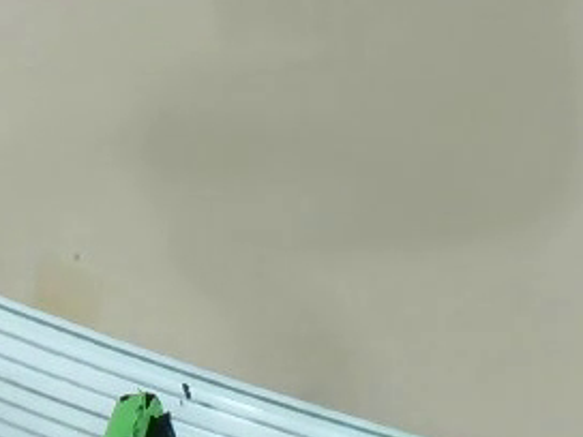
What's the camera's distance to point 438,161?
1) 392 mm
2) 576 mm
3) 847 mm
Answer: 1
Please tell me the depth of the bare tan table at 322,28 as seen from the camera.
1) 367 mm
2) 673 mm
Answer: 1
How far away does point 354,345 sit from the point where this was shot?
1) 455 mm
2) 325 mm
Answer: 1
Any idea how far point 438,161 is from the bare tan table at 322,28?
1) 38 mm
2) 25 mm
3) 90 mm
4) 58 mm
Answer: 3
How far away from the viewer does point 290,431 sit?
1) 685 mm
2) 405 mm
Answer: 1
